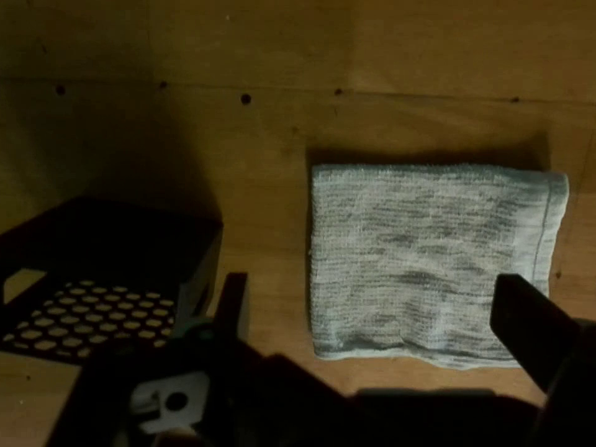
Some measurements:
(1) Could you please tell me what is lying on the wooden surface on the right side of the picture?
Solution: A folded cloth
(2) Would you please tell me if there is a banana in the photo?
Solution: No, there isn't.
(3) What is the distance between the camera and the spot at (306, 277)? Tell me briefly.
Solution: It's 43.4 cm away.
(4) How far into the scene is the spot at (149, 32), counting from the camera? Tell me briefly.
Solution: 36.8 cm or so.
(5) At what distance from the camera does the point seen at (546, 229) appear? Tell me briefly.
Solution: The camera is 39.1 cm from the point seen at (546, 229).
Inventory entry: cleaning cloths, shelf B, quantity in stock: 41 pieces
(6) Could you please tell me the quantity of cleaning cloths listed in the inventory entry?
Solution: The entry lists 41 pieces in stock.
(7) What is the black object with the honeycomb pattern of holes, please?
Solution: A black perforated holder or bin
